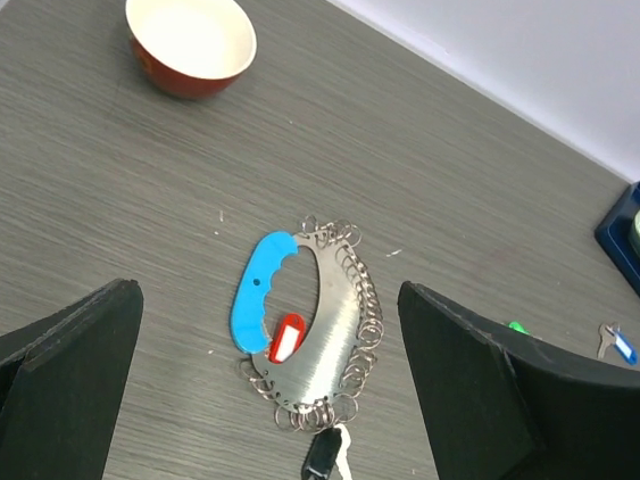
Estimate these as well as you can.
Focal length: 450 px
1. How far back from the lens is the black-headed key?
Approximately 34.5 cm.
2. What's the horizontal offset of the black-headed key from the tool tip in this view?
Looks like 3.7 cm right.
